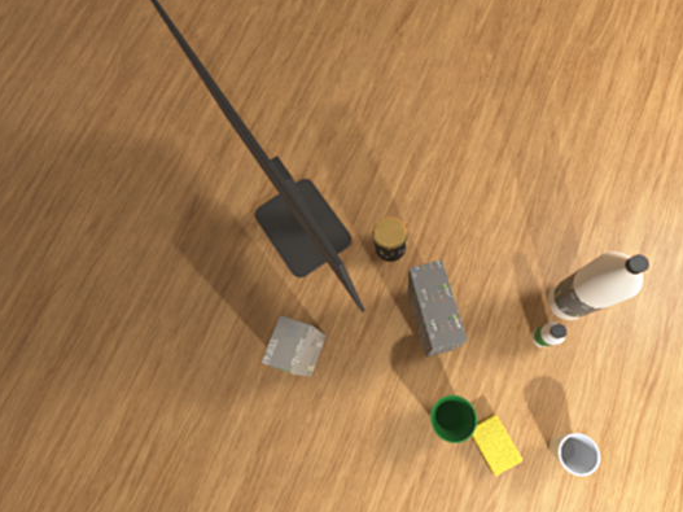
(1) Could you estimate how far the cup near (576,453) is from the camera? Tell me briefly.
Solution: Depth: 34.3 inches.
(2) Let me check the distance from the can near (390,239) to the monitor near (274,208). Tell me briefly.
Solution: Around 13.0 inches.
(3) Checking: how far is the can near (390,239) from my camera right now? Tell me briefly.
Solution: Looks like 37.5 inches.
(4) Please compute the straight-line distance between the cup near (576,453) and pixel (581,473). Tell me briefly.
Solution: Close to 3.3 inches.
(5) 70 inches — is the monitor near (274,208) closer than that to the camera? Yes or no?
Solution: Yes
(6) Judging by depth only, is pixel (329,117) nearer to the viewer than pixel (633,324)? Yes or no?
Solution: No
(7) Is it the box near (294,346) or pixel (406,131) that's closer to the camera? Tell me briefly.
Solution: Should be the box near (294,346).
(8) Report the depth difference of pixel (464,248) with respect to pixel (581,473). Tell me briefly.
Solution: Pixel (464,248) sits 9.7 inches further back.
